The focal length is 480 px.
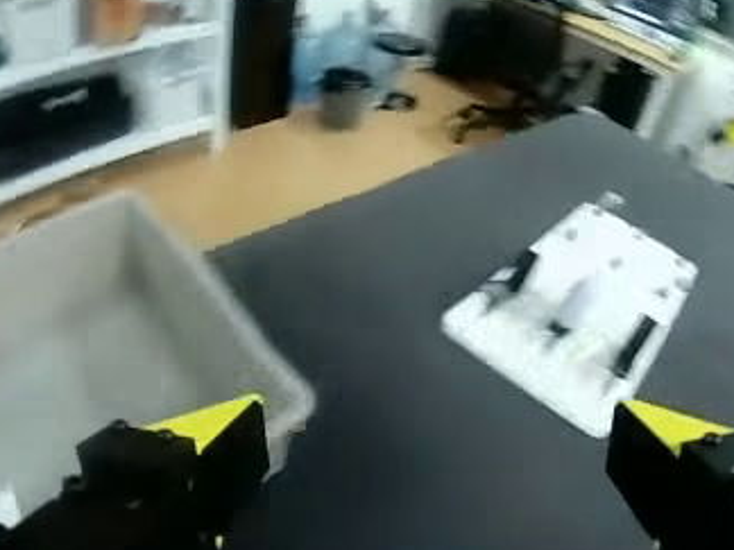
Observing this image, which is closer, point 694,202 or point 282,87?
point 694,202

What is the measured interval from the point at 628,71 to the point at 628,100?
0.512ft

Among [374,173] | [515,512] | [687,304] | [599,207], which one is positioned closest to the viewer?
[515,512]

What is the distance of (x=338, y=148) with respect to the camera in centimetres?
213.1

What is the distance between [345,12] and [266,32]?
0.696 meters

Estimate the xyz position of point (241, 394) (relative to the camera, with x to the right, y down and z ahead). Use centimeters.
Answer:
(-7.9, 7.5, 28.4)

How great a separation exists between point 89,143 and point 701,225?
6.442ft

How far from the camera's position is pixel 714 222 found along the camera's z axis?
1.845 ft

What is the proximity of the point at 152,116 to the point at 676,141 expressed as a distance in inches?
109.82

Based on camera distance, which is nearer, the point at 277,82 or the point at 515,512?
the point at 515,512

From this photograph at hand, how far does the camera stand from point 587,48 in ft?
7.040

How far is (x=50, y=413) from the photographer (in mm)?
281

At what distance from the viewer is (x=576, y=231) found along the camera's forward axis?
0.489 metres

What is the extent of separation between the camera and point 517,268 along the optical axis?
390 millimetres

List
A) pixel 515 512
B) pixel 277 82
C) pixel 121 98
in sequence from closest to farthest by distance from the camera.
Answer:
pixel 515 512 → pixel 121 98 → pixel 277 82

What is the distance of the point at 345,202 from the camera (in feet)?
1.629

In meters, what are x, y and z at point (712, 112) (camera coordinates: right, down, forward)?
(1.953, -0.908, 2.078)

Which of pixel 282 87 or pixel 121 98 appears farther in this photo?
pixel 282 87

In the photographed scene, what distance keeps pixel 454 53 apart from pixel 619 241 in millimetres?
2905

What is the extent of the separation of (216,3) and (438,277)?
1.687 metres

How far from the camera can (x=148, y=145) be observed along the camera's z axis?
1752mm

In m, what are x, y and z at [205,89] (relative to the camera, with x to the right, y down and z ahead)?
(-0.709, -0.762, 1.835)

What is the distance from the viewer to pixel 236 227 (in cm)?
163.5
